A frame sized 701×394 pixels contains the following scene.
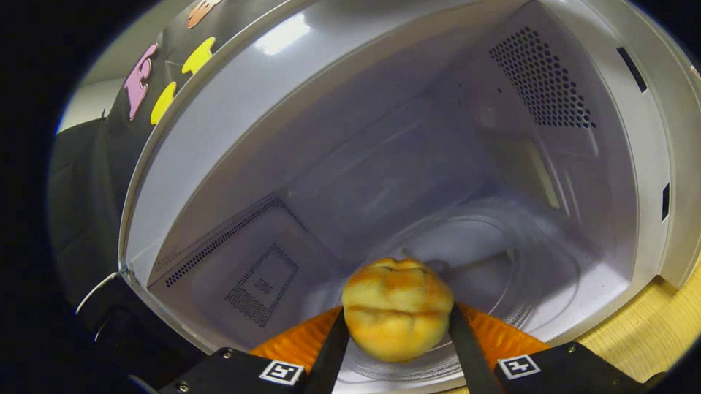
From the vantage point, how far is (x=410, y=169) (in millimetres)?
291

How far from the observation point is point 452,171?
281 millimetres

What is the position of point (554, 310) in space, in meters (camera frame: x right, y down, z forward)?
(0.122, 0.080, 0.090)

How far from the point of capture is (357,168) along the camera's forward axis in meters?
0.301

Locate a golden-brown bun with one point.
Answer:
(396, 308)

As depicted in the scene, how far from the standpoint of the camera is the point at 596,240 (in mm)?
87

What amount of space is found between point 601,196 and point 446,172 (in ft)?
0.702

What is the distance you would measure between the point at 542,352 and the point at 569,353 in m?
0.012

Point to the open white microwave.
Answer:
(390, 159)

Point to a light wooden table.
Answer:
(653,335)

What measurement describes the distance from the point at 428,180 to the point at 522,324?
0.737ft

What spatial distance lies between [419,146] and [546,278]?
0.218 metres

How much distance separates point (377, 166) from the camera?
0.970 feet

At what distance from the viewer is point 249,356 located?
0.067 m

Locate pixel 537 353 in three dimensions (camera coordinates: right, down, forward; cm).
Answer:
(6.4, 6.5, 4.7)

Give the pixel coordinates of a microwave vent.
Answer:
(544,79)

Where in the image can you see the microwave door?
(102, 313)

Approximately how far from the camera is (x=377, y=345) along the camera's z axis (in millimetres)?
93

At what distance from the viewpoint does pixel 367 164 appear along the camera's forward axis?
11.69 inches
